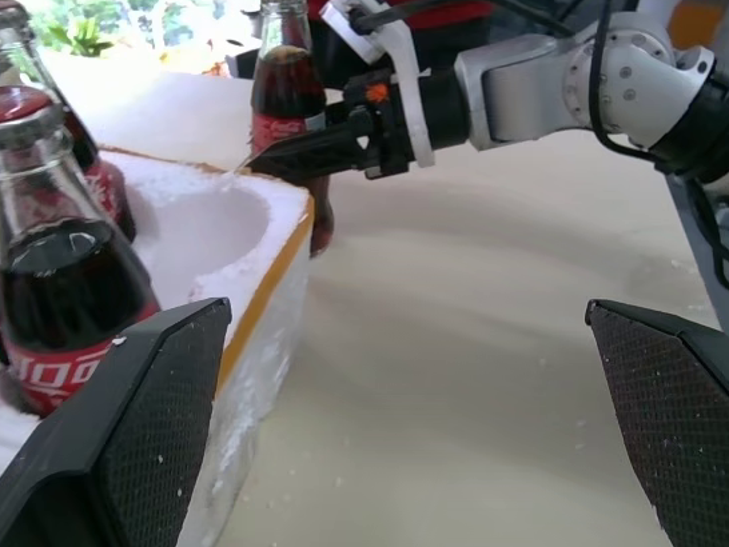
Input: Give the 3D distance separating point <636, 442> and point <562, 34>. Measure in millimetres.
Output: 288 millimetres
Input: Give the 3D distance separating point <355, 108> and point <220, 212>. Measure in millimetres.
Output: 106 millimetres
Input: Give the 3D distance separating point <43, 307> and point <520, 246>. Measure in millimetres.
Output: 331 millimetres
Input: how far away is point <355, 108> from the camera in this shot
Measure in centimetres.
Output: 31.0 centimetres
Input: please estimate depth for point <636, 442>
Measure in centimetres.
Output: 8.6 centimetres
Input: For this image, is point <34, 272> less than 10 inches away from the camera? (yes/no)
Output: yes
